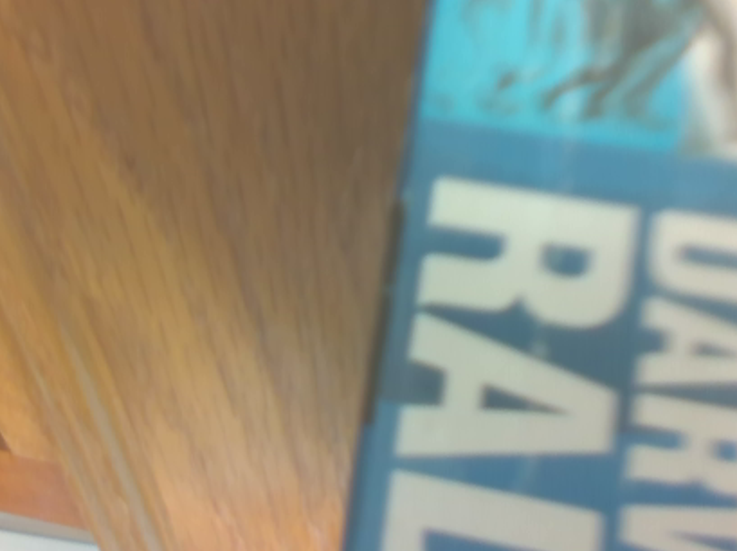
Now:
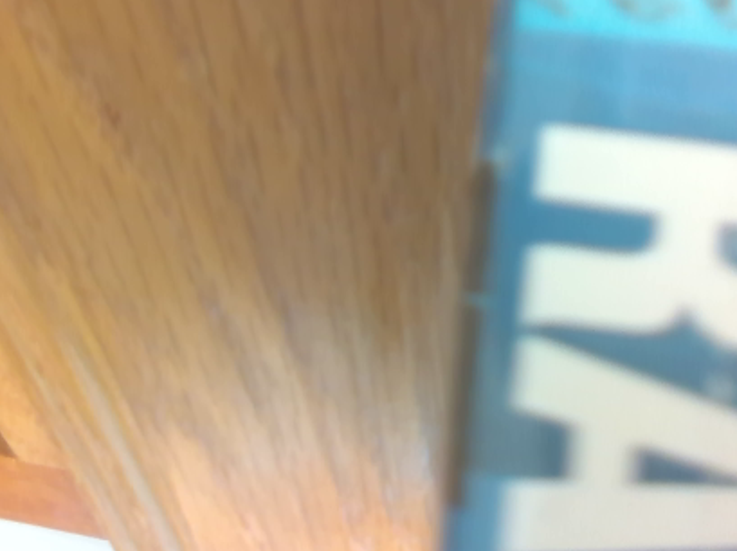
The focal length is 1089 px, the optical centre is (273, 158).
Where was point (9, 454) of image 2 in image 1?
[4, 448]
